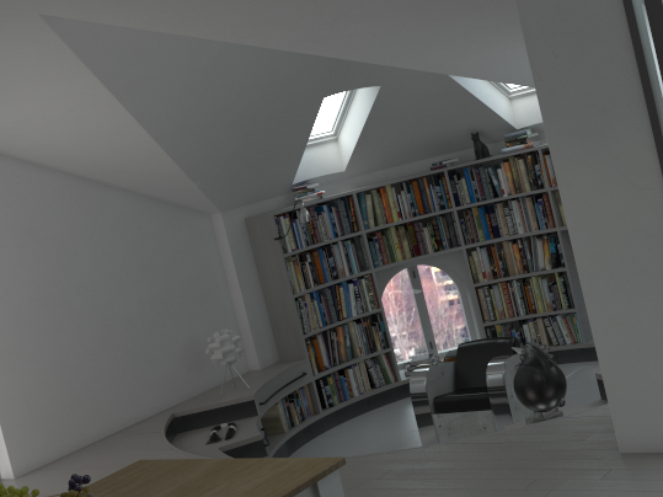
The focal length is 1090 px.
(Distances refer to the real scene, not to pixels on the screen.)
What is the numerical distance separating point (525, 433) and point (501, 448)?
229 millimetres

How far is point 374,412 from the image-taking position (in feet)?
33.6

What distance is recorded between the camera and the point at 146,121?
299 inches

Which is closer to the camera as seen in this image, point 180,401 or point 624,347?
point 624,347

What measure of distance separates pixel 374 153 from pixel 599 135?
543 centimetres

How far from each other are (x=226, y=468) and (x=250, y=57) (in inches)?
181

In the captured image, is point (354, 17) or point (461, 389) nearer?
point (354, 17)

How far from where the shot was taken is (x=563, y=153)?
5.20m

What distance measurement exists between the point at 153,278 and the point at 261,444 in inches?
73.4

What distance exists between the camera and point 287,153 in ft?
31.8

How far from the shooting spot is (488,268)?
1046cm

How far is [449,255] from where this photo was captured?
35.5 feet

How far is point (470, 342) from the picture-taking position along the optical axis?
29.0 feet

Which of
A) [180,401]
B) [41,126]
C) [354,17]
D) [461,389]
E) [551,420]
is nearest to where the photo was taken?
[354,17]

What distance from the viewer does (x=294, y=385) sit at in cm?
972

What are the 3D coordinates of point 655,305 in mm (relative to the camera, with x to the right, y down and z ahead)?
(1507, 265, 5095)

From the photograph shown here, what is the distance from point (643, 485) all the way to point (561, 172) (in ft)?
4.87

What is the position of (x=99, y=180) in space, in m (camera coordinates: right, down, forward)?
(-1.90, -0.56, 8.90)

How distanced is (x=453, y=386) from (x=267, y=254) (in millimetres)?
2218

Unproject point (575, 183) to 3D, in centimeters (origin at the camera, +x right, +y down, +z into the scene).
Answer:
(116, -31, 520)

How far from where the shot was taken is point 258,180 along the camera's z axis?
9787 millimetres

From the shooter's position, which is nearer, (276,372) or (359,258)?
(276,372)

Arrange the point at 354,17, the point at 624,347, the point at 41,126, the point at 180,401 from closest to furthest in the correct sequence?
the point at 624,347
the point at 354,17
the point at 41,126
the point at 180,401
